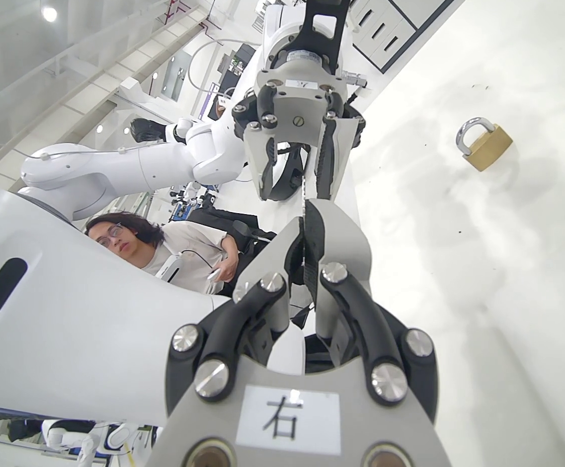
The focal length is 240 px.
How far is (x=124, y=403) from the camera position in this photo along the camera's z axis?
1.108 ft

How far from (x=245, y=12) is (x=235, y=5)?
23.4 cm

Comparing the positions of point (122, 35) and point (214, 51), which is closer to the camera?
point (122, 35)

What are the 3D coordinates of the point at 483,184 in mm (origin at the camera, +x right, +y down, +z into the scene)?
(219, -53, 243)

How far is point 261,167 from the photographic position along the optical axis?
0.507 ft

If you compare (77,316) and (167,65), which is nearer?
(77,316)

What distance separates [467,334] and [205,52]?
6317 mm

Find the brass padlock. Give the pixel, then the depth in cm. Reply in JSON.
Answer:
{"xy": [485, 143], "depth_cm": 22.9}

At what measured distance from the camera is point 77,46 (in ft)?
11.051

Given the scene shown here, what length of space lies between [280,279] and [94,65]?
5886mm

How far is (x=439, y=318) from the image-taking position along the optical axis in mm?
242

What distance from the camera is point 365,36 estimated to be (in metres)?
1.700

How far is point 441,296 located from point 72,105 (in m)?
5.508

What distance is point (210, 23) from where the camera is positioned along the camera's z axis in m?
4.635

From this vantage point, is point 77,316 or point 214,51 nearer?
point 77,316

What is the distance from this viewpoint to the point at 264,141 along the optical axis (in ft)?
0.524

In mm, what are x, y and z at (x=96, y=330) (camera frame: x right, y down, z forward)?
(-248, 130, 321)

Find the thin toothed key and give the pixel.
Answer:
(304,194)

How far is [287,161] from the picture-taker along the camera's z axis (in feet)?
6.893
